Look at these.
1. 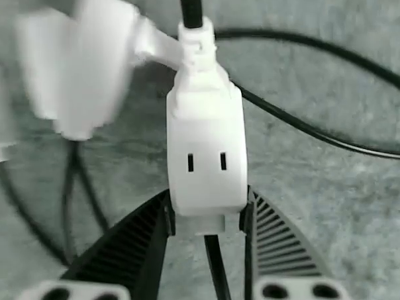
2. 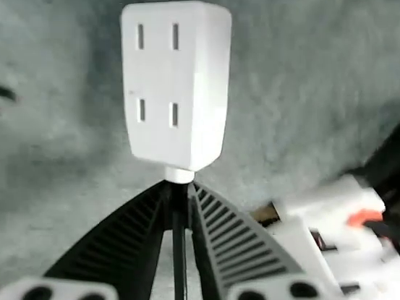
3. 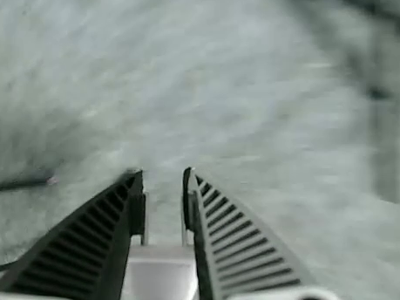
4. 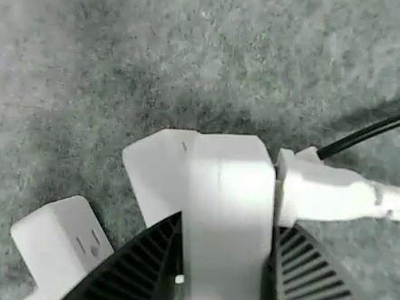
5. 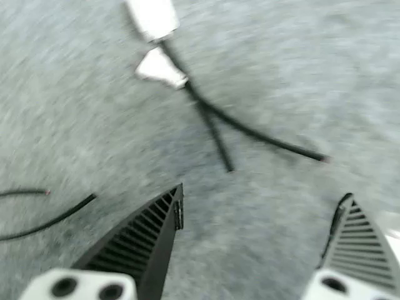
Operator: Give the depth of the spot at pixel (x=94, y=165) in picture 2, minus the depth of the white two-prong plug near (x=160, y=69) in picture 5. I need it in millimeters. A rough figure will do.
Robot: -82
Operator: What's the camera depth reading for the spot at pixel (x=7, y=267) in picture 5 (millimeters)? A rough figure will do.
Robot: 231
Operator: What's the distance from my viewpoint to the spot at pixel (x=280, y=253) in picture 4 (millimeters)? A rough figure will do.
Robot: 100
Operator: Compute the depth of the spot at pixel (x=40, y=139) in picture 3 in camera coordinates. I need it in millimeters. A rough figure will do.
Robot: 187
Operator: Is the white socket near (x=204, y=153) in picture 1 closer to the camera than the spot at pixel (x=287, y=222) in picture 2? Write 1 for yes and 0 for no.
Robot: 1
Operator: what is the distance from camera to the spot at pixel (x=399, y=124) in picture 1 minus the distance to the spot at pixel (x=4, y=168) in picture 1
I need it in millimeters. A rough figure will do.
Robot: -43
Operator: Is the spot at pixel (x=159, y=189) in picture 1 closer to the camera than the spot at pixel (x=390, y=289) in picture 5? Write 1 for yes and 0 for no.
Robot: 0
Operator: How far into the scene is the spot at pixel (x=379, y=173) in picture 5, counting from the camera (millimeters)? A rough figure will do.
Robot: 192
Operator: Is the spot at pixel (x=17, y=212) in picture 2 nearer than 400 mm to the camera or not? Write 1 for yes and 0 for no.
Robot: 1
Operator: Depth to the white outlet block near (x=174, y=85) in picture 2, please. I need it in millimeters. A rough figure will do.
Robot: 96
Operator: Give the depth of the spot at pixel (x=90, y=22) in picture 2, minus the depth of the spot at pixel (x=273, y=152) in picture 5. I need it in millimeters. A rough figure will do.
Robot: -99
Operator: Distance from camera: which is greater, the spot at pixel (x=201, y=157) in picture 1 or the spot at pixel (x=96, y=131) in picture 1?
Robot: spot at pixel (x=96, y=131) in picture 1
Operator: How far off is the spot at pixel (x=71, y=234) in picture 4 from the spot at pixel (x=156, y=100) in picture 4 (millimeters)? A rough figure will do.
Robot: 59
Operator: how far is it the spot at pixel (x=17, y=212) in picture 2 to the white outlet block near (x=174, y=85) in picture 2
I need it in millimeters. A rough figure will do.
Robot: 120
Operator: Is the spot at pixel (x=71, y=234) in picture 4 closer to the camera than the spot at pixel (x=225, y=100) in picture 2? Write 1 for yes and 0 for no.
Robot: 0
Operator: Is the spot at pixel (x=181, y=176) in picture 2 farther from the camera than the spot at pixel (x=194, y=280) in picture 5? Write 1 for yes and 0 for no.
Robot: 0
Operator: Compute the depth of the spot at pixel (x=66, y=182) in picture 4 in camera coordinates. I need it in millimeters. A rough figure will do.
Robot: 179
